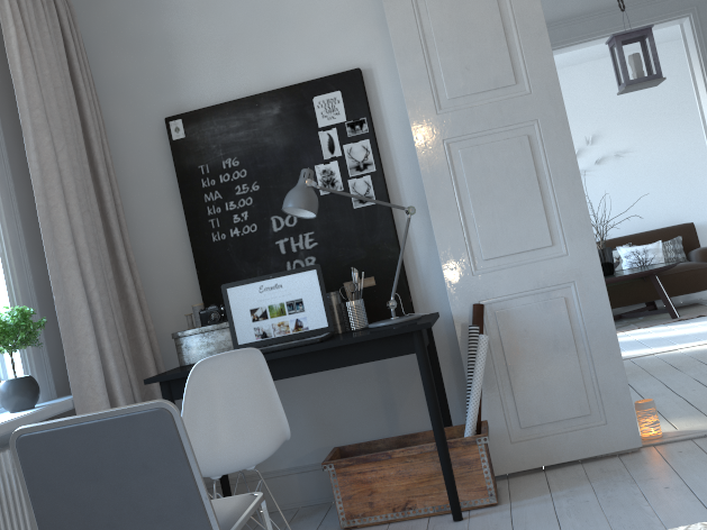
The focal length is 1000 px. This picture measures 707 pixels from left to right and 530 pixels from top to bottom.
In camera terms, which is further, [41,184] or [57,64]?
[57,64]

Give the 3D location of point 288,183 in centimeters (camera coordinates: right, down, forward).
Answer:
(-30, -37, 457)

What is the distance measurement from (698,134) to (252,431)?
8.98 m

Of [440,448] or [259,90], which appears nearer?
[440,448]

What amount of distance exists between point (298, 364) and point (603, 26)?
4.52 meters

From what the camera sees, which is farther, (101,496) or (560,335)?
(560,335)

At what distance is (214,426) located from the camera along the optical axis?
11.0 feet

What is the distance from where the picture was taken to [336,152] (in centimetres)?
454

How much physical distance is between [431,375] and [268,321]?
81cm

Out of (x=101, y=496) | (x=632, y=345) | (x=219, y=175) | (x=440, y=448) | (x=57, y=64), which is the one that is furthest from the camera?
(x=632, y=345)

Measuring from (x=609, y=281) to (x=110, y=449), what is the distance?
7740 mm

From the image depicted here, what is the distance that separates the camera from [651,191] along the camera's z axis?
1123 cm

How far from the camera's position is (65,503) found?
2.30 meters

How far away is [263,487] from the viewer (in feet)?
15.2

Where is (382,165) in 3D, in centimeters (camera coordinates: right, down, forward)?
(13, -45, 457)

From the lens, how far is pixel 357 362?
3.86m

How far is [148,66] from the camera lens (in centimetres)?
471

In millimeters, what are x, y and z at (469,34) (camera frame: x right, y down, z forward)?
(501, -1006, 4385)

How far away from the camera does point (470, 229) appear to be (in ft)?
14.4

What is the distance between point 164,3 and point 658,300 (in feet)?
26.1

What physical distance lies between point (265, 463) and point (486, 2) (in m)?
2.31

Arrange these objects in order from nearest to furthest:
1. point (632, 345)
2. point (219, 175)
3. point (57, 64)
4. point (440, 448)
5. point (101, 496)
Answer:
point (101, 496) < point (440, 448) < point (57, 64) < point (219, 175) < point (632, 345)

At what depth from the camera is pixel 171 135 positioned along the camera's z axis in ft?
15.2
